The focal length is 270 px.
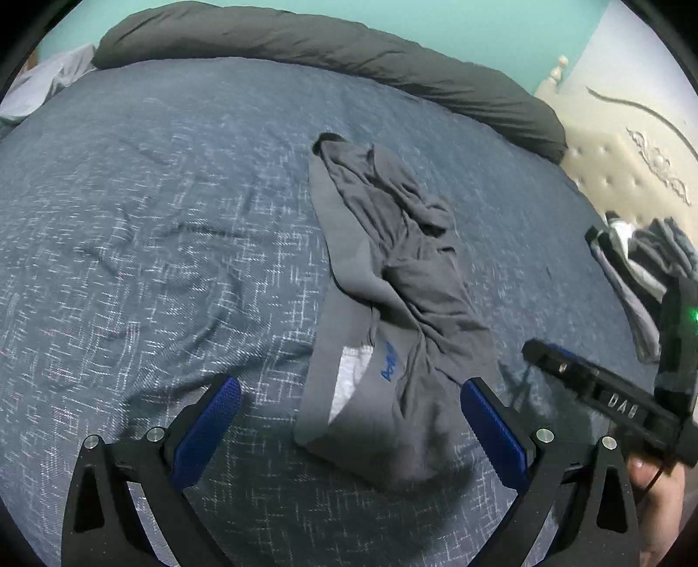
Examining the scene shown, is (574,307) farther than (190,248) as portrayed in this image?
Yes

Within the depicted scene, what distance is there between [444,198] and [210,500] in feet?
1.165

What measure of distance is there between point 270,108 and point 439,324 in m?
0.370

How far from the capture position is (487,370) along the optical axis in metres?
0.163

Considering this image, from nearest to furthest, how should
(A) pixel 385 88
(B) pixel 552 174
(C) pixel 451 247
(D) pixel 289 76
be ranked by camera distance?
(C) pixel 451 247
(D) pixel 289 76
(A) pixel 385 88
(B) pixel 552 174

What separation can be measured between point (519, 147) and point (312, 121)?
2.734 ft

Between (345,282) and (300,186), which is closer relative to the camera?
(345,282)

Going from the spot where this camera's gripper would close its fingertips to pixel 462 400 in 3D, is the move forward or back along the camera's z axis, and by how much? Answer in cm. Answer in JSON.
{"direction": "back", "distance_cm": 2.2}

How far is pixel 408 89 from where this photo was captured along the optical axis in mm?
614

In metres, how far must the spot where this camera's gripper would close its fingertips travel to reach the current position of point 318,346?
0.031

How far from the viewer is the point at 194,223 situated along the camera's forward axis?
170 mm

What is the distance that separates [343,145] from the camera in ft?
0.848

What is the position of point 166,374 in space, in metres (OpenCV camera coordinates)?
(-0.099, 0.041, 0.117)

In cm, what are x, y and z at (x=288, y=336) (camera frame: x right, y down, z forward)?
(-3.7, 2.3, 15.7)

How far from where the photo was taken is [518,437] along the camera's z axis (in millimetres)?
64

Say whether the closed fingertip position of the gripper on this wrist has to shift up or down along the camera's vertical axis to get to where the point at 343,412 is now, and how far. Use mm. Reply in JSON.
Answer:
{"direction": "down", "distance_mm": 24}

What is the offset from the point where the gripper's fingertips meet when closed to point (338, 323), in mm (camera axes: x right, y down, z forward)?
(-8, -19, 34)

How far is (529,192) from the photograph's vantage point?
0.478 metres

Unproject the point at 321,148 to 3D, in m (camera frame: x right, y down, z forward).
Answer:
(-0.031, -0.156, 0.251)

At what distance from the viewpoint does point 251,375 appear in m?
0.138

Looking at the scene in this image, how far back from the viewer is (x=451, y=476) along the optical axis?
13.4 centimetres

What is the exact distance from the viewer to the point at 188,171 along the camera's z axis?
0.636ft

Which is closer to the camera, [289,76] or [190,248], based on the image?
[190,248]

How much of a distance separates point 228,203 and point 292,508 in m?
0.213

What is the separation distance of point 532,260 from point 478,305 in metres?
0.170

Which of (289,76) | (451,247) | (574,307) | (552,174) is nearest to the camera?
(451,247)

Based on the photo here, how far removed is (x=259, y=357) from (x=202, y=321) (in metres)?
0.041
